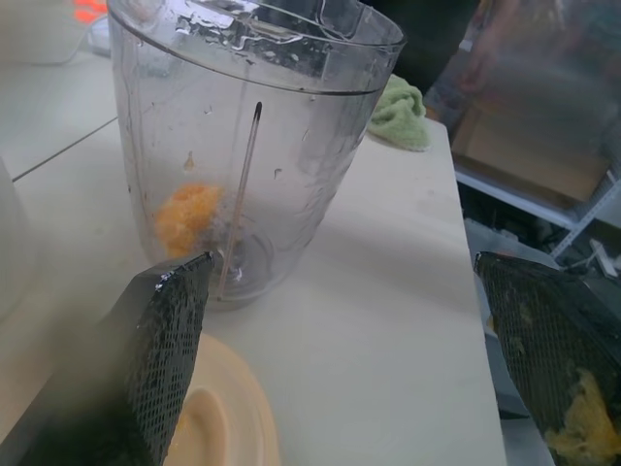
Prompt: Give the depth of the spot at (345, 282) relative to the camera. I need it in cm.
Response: 29.1 cm

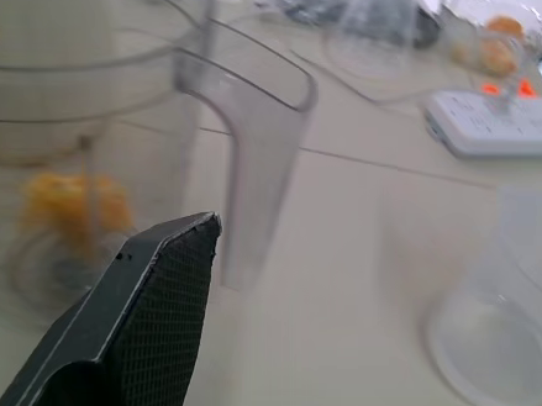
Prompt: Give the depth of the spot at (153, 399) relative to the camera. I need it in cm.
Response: 7.0 cm

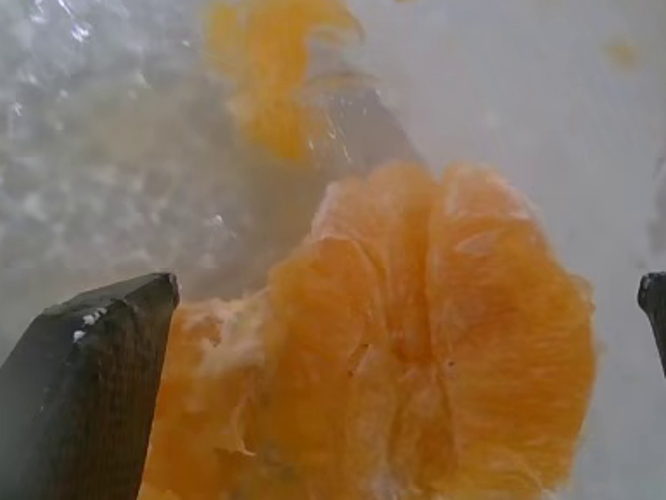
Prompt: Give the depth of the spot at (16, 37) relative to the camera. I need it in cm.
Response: 13.4 cm

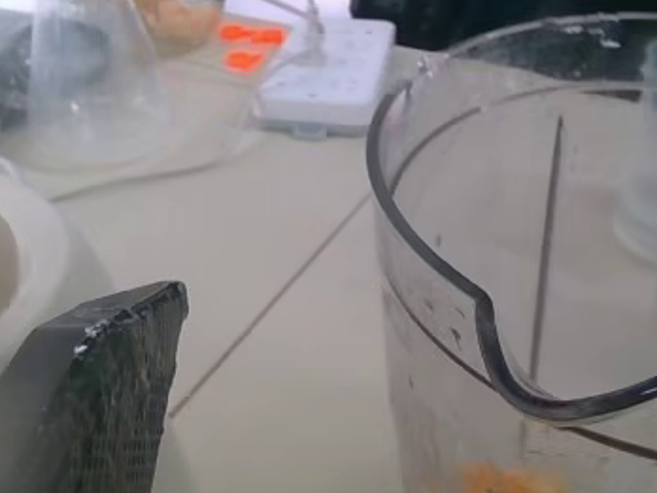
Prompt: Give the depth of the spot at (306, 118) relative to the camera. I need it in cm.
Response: 52.9 cm

